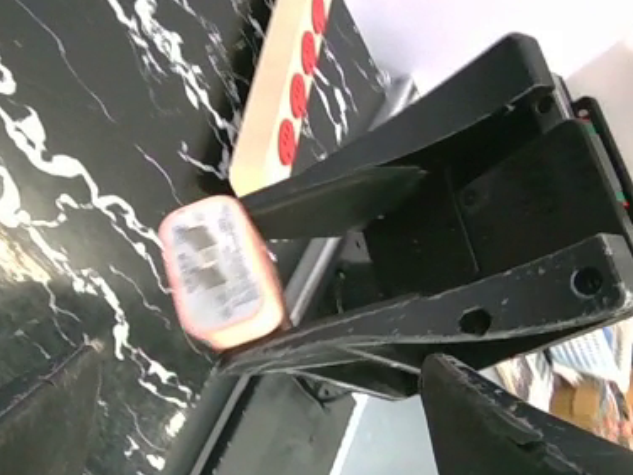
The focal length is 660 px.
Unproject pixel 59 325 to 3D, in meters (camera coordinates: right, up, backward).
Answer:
(-0.145, -0.050, -0.359)

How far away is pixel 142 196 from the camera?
42.3cm

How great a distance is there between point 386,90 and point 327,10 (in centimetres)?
16.4

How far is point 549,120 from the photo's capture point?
0.697ft

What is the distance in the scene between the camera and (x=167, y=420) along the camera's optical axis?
41.4cm

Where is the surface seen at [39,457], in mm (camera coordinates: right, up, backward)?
(-46, -37, -104)

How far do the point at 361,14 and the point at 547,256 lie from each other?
59.4cm

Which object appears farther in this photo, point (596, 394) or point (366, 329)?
point (596, 394)

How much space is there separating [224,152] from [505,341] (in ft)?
1.09

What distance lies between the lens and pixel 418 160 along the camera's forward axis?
0.733 ft

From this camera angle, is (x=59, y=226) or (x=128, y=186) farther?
(x=128, y=186)

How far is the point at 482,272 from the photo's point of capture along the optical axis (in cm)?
22.6

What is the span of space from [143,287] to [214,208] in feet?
0.76

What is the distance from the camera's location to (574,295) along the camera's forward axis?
0.18 meters

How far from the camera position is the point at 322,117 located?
0.62 meters

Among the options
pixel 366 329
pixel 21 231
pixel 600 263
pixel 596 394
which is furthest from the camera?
pixel 596 394

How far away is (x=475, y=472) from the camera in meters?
0.11

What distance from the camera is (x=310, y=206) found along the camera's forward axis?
22.9 centimetres

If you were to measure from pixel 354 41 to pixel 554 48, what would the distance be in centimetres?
21.2

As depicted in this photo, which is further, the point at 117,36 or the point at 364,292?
the point at 364,292

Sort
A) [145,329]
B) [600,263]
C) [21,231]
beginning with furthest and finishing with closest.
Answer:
[145,329]
[21,231]
[600,263]

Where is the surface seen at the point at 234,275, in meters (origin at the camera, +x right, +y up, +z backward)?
(-0.025, -0.011, -0.195)

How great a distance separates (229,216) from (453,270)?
0.278 ft
